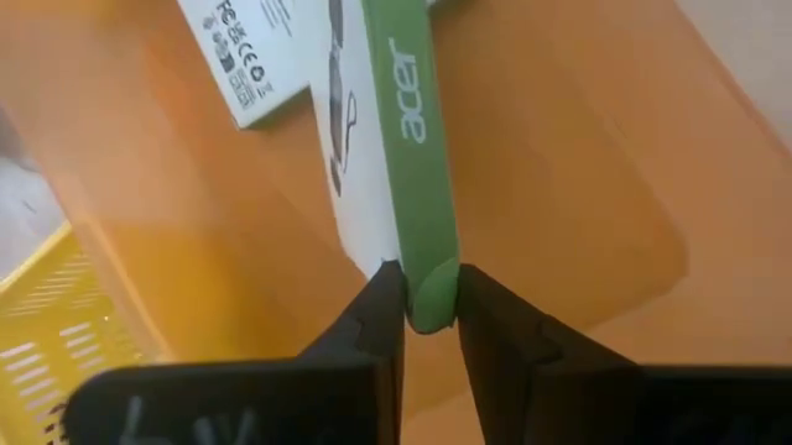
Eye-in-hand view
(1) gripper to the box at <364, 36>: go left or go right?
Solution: Left, no doubt.
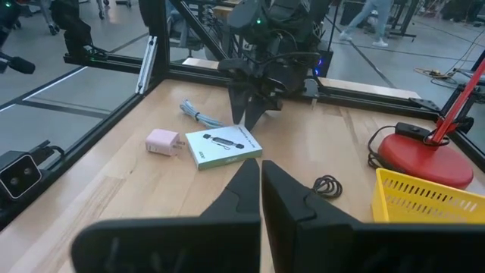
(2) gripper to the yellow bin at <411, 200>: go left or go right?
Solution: Right, no doubt.
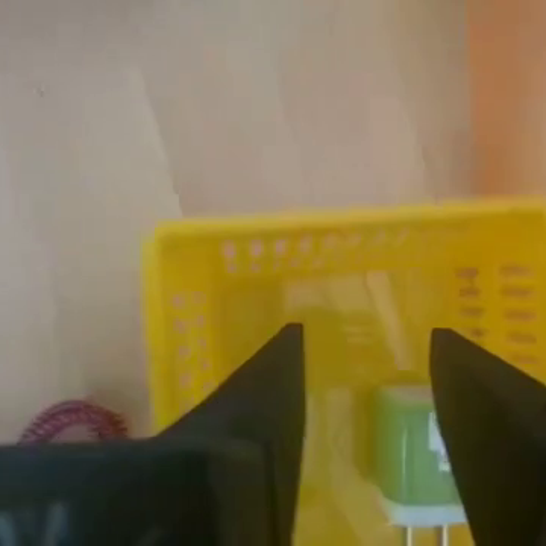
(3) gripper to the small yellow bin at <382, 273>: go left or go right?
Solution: Right, no doubt.
